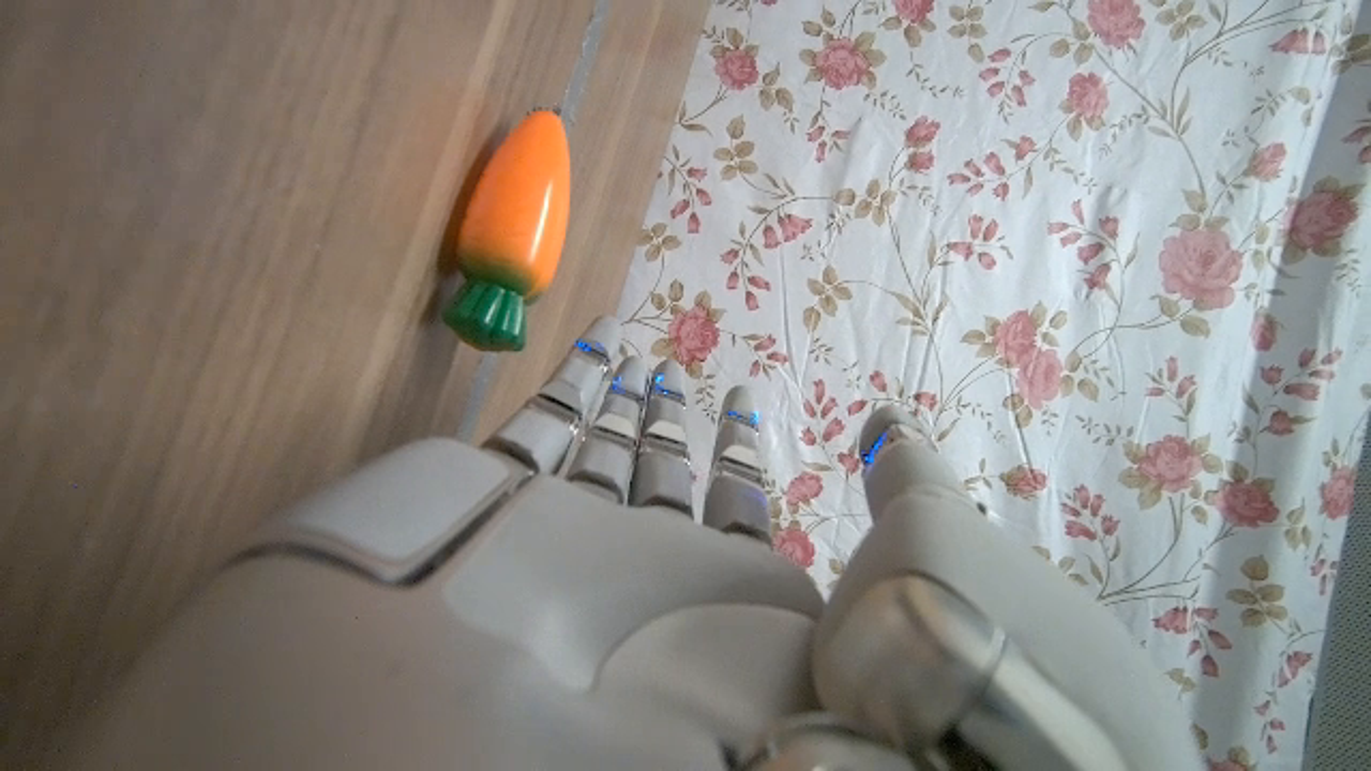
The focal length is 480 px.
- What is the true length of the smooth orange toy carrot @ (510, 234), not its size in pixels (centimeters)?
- ~9.3 centimetres.
